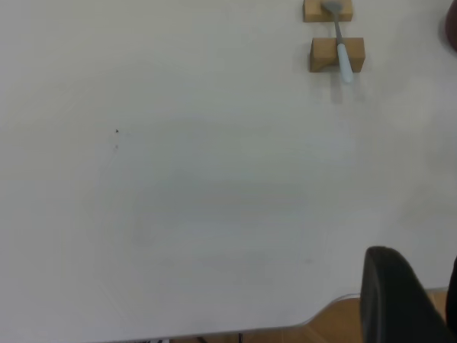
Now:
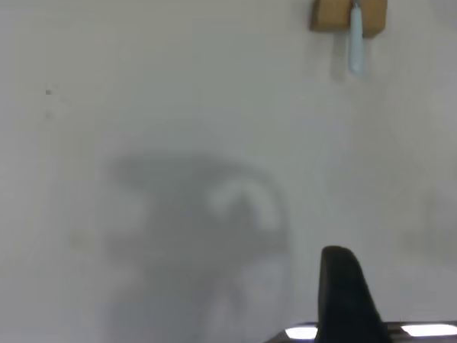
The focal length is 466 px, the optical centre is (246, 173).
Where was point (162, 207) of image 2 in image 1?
[205, 205]
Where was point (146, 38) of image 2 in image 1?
[186, 90]
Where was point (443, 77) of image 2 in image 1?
[423, 91]
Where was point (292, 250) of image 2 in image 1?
[322, 231]
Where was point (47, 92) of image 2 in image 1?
[115, 131]
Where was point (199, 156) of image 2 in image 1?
[233, 164]
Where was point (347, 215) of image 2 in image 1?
[365, 199]
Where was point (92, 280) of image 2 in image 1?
[148, 270]
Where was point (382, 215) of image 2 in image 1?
[397, 196]
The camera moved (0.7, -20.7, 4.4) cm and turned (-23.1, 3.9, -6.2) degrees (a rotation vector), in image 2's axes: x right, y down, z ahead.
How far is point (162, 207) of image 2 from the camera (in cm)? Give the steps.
Same point in image 1: (205, 205)
Lens distortion: small
Without the rotation = (205, 205) rotated by (23.1, -3.9, 6.2) degrees = (176, 4)
Parallax in y = 4 - 207 = -203 px
Pixels from centre = 4 - 173 = -169 px
Depth = (focal length · move down - pixels from centre · move ahead) / parallax = (466 · (-20.7) - (-169) · 4.4) / (-203) = (-9646.2 - (-743.6)) / (-203) = -8902.6 / (-203) = 43.9 cm
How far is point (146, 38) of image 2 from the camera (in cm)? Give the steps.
Same point in image 1: (186, 90)
Lens distortion: small
Without the rotation = (186, 90) rotated by (23.1, -3.9, 6.2) degrees = (162, -144)
Parallax in y = -144 - 38 = -182 px
Pixels from centre = -144 - 173 = -317 px
Depth = (focal length · move down - pixels from centre · move ahead) / parallax = (466 · (-20.7) - (-317) · 4.4) / (-182) = (-9646.2 - (-1394.8)) / (-182) = -8251.4 / (-182) = 45.3 cm
